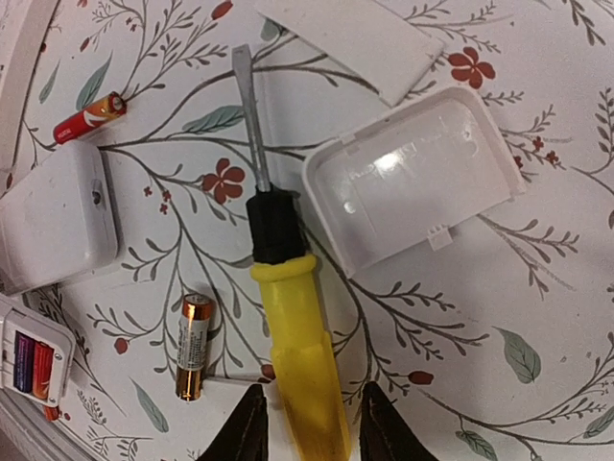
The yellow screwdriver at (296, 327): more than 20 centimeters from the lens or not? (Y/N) N
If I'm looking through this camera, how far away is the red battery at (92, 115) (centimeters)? 10.8 centimeters
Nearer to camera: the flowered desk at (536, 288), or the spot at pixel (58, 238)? the flowered desk at (536, 288)
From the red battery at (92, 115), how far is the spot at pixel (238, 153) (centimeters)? 6.8 centimeters
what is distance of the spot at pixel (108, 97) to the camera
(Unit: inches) 4.1 inches
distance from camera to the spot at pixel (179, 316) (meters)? 0.115 meters
